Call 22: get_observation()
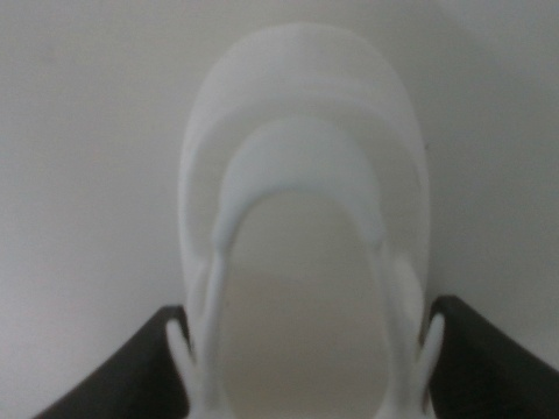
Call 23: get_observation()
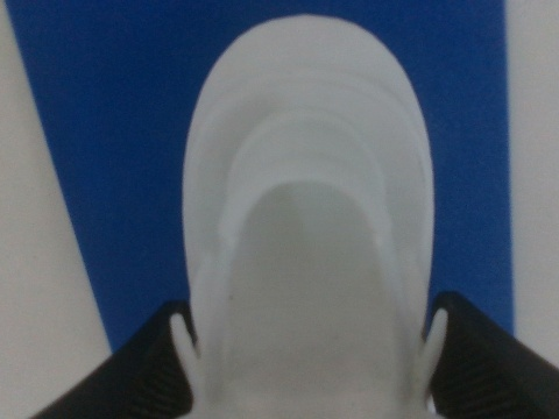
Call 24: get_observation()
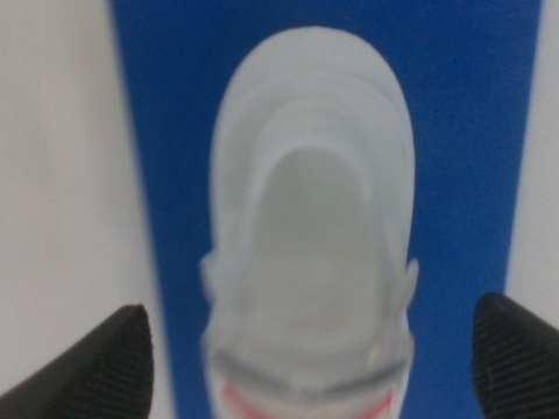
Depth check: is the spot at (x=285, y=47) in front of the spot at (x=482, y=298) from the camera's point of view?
no
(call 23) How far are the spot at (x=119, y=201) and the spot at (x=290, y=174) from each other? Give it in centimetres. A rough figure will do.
Roughly 5 centimeters in a straight line.
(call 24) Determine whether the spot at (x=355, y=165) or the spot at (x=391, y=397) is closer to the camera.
The spot at (x=355, y=165) is closest.
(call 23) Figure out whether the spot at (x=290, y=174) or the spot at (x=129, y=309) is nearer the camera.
The spot at (x=290, y=174) sits closer.
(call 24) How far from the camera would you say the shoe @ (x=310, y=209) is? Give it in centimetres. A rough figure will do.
It's about 16 centimeters away.
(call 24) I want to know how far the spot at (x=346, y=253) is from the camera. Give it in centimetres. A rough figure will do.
It's roughly 17 centimeters from the lens.
